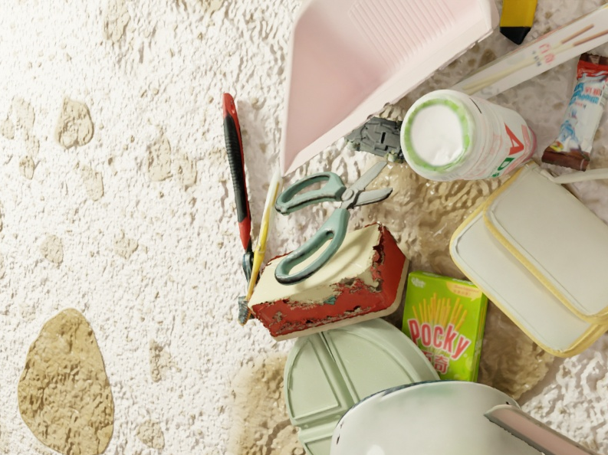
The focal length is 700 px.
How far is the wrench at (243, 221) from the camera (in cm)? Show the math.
Edges: (229, 93), (247, 319)
True size parallel to the image plane ≈ 27.3 cm
Size in pixels = √((247 − 229)² + (319 − 93)²) = 227 px
Distance from the camera = focal length × true size / size in pixels = 700 × 27.3 / 227 = 84.2 cm
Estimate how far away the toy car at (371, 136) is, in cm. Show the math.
Edges: (345, 137), (401, 148)
True size parallel to the image plane ≈ 6.0 cm
Size in pixels = √((401 − 345)² + (148 − 137)²) = 57 px
Distance from the camera = focal length × true size / size in pixels = 700 × 6.0 / 57 = 73.7 cm
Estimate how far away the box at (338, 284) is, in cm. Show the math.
Edges: (251, 314), (407, 260)
True size parallel to the image plane ≈ 17.8 cm
Size in pixels = √((407 − 251)² + (314 − 260)²) = 165 px
Distance from the camera = focal length × true size / size in pixels = 700 × 17.8 / 165 = 75.5 cm
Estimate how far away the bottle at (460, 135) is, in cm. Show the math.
Edges: (400, 136), (535, 136)
True size parallel to the image plane ≈ 11.5 cm
Size in pixels = 535 − 400 = 135 px
Distance from the camera = focal length × true size / size in pixels = 700 × 11.5 / 135 = 59.6 cm
